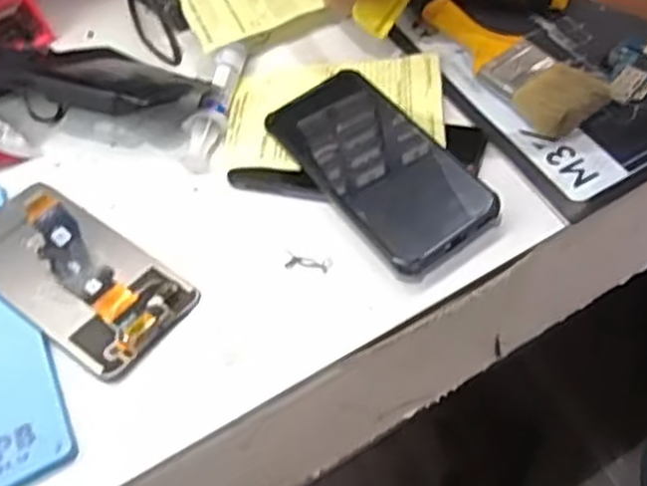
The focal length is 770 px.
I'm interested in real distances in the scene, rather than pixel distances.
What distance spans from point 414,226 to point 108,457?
0.58 meters

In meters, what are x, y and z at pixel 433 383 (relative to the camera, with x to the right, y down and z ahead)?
(0.074, 0.094, 0.516)

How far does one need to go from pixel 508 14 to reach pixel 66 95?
12.60 inches

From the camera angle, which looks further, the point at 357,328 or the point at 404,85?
the point at 404,85

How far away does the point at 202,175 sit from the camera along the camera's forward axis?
0.54 m

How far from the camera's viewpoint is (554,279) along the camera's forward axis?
1.625 feet

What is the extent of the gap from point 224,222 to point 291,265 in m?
0.06

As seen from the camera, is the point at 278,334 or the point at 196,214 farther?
the point at 196,214

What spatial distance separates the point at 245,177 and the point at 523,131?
18.7 centimetres

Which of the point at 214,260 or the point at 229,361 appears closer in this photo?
the point at 229,361

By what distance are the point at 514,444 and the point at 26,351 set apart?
2.721ft

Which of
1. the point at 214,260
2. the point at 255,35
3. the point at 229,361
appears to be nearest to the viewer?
the point at 229,361

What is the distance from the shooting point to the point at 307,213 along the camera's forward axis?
0.50 meters

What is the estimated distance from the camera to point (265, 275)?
0.48 m

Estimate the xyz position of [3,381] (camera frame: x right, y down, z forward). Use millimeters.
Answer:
(-173, 75, 464)

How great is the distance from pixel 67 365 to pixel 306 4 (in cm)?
31.6

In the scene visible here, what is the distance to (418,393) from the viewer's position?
0.52 meters

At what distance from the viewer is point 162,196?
1.764 feet

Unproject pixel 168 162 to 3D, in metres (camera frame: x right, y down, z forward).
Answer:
(-0.104, -0.056, 0.554)

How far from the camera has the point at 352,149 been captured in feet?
2.87

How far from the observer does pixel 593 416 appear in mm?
1128

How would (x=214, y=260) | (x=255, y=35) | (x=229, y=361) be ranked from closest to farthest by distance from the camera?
(x=229, y=361)
(x=214, y=260)
(x=255, y=35)

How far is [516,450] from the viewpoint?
1.13 metres
